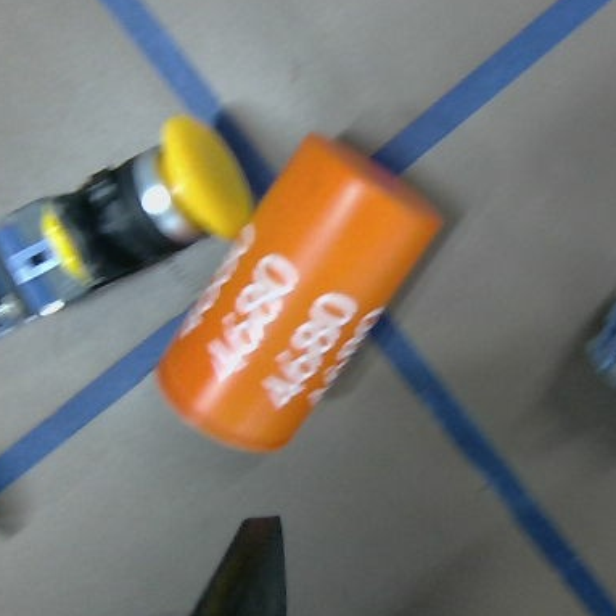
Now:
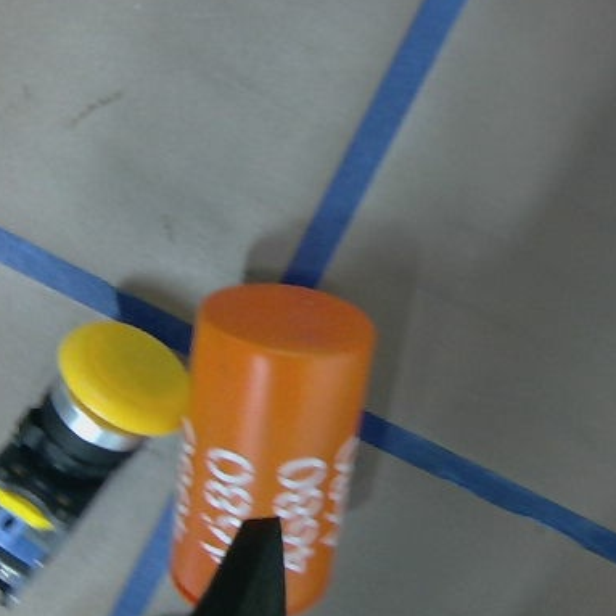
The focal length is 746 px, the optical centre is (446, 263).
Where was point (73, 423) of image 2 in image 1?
[144, 193]
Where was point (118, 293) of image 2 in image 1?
[222, 110]
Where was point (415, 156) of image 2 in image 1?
[534, 97]
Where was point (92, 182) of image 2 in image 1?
[250, 3]
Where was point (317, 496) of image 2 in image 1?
[334, 339]
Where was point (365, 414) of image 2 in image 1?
[389, 312]
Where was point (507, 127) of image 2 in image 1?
out of view
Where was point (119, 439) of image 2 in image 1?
[178, 225]
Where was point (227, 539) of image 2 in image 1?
[238, 346]
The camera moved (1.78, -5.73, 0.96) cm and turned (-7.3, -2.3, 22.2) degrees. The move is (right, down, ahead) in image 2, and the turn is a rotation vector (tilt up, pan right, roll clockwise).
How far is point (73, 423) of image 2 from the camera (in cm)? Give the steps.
In image 1: (144, 193)
Lens distortion: small
With the camera's turn undone = (144, 193) rotated by (7.3, 2.3, -22.2) degrees = (153, 214)
Shift in y = 214 − 423 = -209 px
Pixels from centre = 214 − 263 = -49 px
Depth = (focal length × move down − pixels from centre × move ahead) / shift = (746 × (-5.73) − (-49) × 0.96) / (-209) = (-4274.58 − (-47.04)) / (-209) = -4227.54 / (-209) = 20.2 cm
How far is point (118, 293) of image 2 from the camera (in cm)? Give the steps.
In image 1: (222, 110)
Lens distortion: small
With the camera's turn undone = (222, 110) rotated by (7.3, 2.3, -22.2) degrees = (188, 106)
Shift in y = 106 − 293 = -187 px
Pixels from centre = 106 − 263 = -157 px
Depth = (focal length × move down − pixels from centre × move ahead) / shift = (746 × (-5.73) − (-157) × 0.96) / (-187) = (-4274.58 − (-150.72)) / (-187) = -4123.86 / (-187) = 22.1 cm
